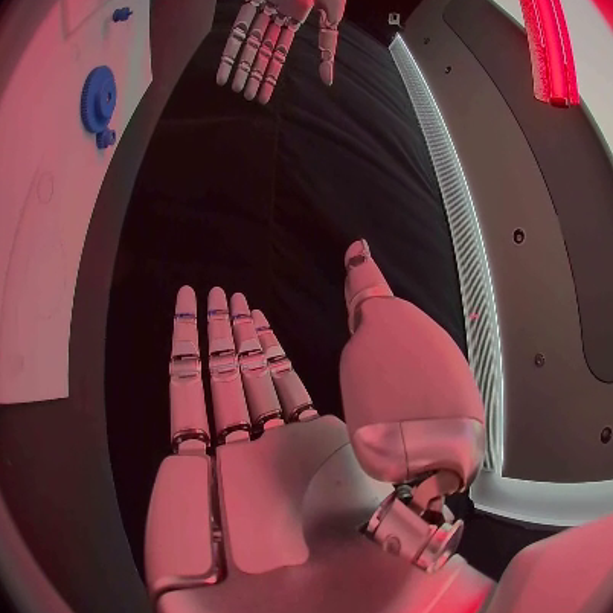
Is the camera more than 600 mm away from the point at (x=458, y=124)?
yes
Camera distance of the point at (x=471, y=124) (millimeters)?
around 1136 mm
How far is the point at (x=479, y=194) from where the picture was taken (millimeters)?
around 1185 mm
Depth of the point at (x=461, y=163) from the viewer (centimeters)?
around 131.3 cm
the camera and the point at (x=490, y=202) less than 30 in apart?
no
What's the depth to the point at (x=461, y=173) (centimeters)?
around 131.6 cm
